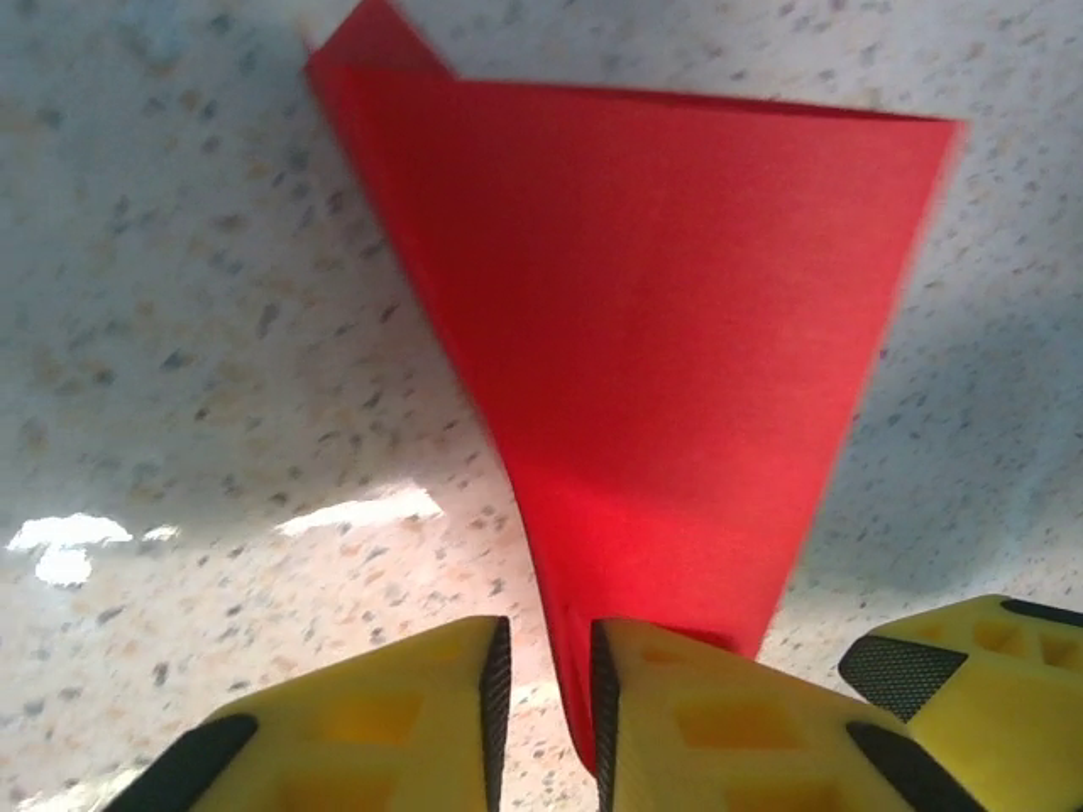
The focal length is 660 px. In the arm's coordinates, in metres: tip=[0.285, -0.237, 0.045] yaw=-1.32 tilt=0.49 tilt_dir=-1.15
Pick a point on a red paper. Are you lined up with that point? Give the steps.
Red paper: at (655, 274)
Spot straight below the gripper: (463, 526)
Gap right in the image ≈ 0.030 m
Gap up in the image ≈ 0.046 m
Image right, in the arm's axes = (cos(yaw), sin(yaw)) = (cos(-1.32), sin(-1.32)) = (0.248, -0.969)
Image up, in the arm's axes = (-sin(yaw), cos(yaw)) = (0.969, 0.248)
Move = gap right × image right + gap up × image up = 0.030 × (0.248, -0.969) + 0.046 × (0.969, 0.248) = (0.052, -0.018) m
Target = tip + move = (0.285, -0.237) + (0.052, -0.018) = (0.337, -0.255) m
Distance to move = √(0.052² + (-0.018)²) = 0.055 m
Lined up (within 0.02 m)? 0.055 ≥ 0.02, so no
